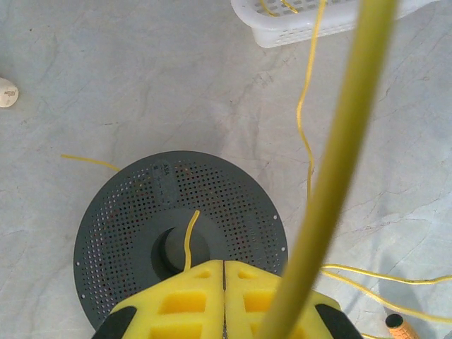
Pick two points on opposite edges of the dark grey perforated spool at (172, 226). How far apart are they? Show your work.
Real size ≈ 18.9 cm
Opposite edges: (74, 256), (269, 198)
Size in pixels = sqrt((269 - 74)^2 + (256 - 198)^2) = 203 px
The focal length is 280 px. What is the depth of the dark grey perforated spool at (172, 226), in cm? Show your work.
Depth = focal length * real size / size in pixels = 280 * 18.9 / 203 = 26.1 cm
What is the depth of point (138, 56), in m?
0.349
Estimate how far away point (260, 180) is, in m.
0.330
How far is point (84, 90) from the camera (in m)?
0.345
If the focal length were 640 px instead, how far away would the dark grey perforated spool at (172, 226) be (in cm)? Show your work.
Depth = focal length * real size / size in pixels = 640 * 18.9 / 203 = 59.6 cm
